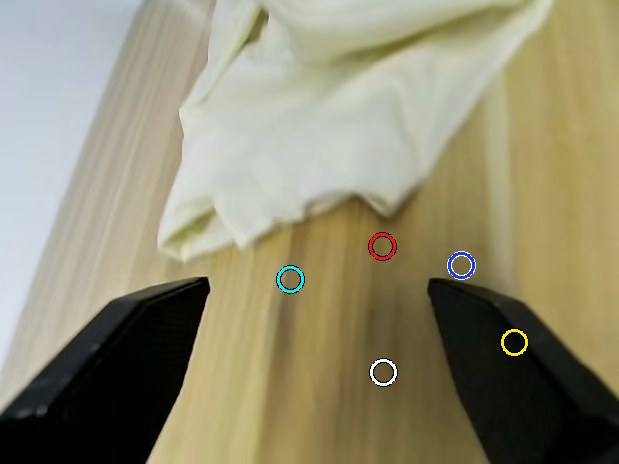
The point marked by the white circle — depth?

I'd estimate 0.101 meters.

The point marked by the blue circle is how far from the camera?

0.096 meters.

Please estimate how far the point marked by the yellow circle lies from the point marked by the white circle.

roughly 0.052 meters

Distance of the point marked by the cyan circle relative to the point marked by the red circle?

I'd say 0.049 meters.

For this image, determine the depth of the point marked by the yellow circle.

Roughly 0.057 meters from the viewpoint.

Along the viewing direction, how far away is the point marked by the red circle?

0.114 meters from the camera.

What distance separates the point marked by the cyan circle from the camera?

Roughly 0.140 meters from the viewpoint.

